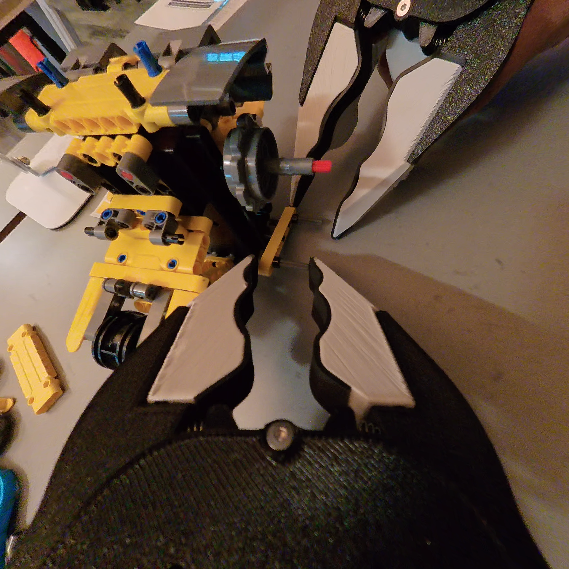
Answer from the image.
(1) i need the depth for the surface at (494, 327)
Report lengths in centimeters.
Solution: about 13.5cm
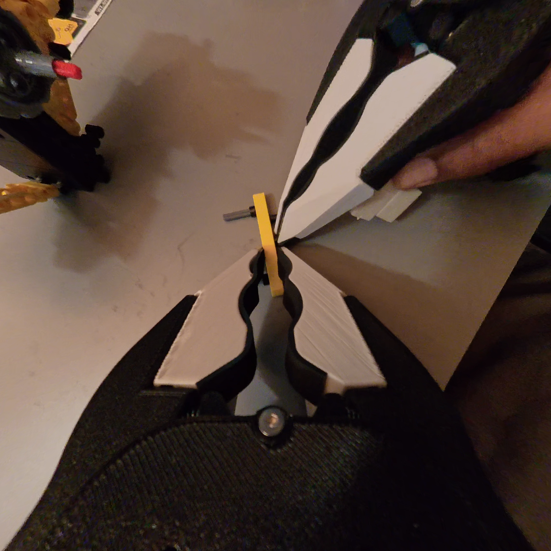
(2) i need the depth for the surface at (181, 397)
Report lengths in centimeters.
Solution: about 6.0cm
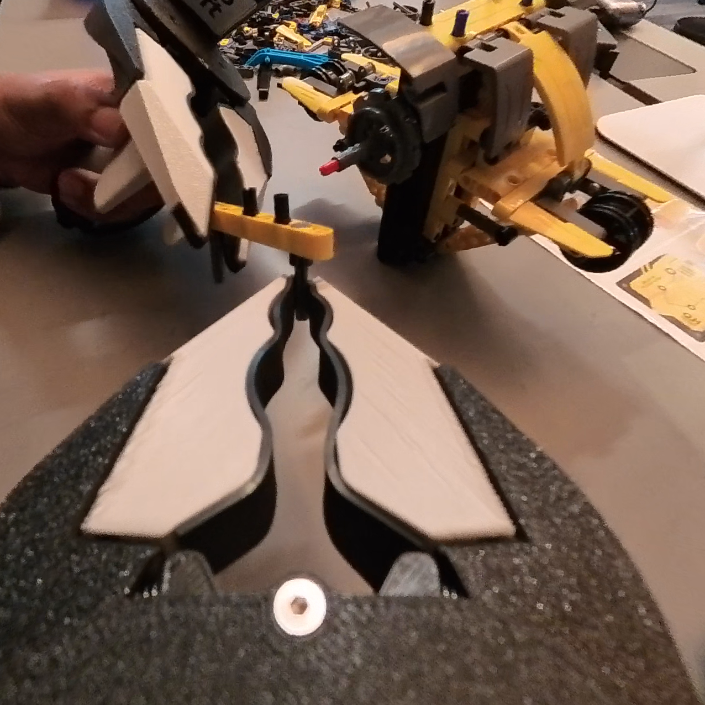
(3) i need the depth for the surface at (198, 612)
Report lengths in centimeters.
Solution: about 5.2cm
